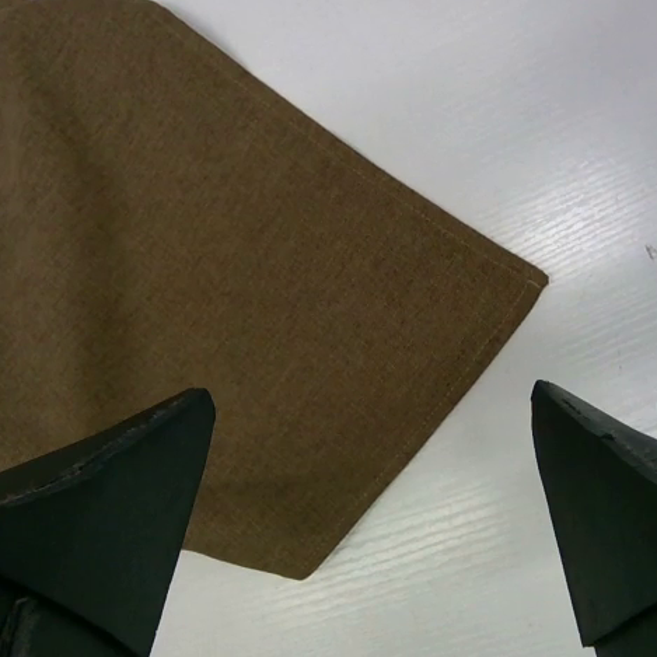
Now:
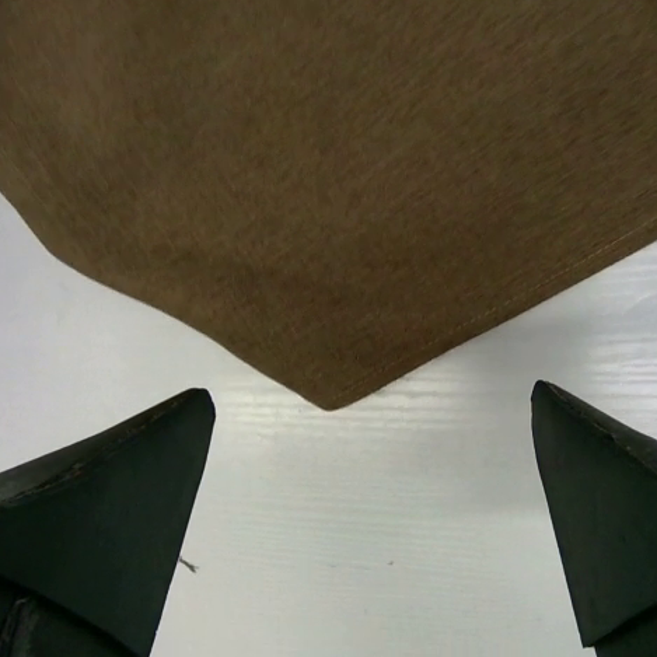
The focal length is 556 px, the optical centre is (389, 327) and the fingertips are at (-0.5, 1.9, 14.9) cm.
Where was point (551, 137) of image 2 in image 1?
[388, 323]
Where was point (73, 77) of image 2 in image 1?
[47, 394]
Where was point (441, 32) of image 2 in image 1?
[291, 280]
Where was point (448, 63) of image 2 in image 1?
[303, 297]
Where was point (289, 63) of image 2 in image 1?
[198, 333]
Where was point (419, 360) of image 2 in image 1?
[358, 514]
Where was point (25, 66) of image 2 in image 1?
[12, 397]
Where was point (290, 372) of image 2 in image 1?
[262, 558]
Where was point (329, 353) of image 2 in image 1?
[288, 533]
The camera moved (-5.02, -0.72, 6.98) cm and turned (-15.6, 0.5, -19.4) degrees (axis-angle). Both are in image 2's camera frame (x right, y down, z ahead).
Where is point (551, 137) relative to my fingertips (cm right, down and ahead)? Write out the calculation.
In image 1: (388, 323)
Lens distortion: small
Without the rotation = (388, 323) rotated by (15.6, -0.5, 19.4) degrees = (411, 170)
Shift in x = 411 - 551 = -140 px
Pixels from centre = 411 - 389 = 22 px
Depth = (focal length * move right - pixels from centre * move ahead) / shift = (556 * (-5.02) - 22 * 6.98) / (-140) = (-2791.12 - 153.56) / (-140) = -2944.68 / (-140) = 21.0 cm
Right of the camera = (x - centre x) * depth / focal length = (551 - 389) * 21.0 / 556 = 6.1 cm
Down from the camera = (y - centre y) * depth / focal length = (137 - 327) * 21.0 / 556 = -7.2 cm
Offset = (right, down, depth) - fingertips = (6.1, -7.2, 21.0) - (-0.5, 1.9, 14.9) = (6.6, -9.1, 6.1) cm
Between the fingers? no
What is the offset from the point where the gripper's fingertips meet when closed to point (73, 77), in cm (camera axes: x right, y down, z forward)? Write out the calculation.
In image 1: (47, 394)
Lens distortion: too large to triangulate
Estimated depth ~ 23.7 cm
Right of the camera ~ -13.7 cm
Down from the camera ~ -10.8 cm
Offset = (right, down, depth) - fingertips = (-13.7, -10.8, 23.7) - (-0.5, 1.9, 14.9) = (-13.2, -12.7, 8.8) cm
Between the fingers? no
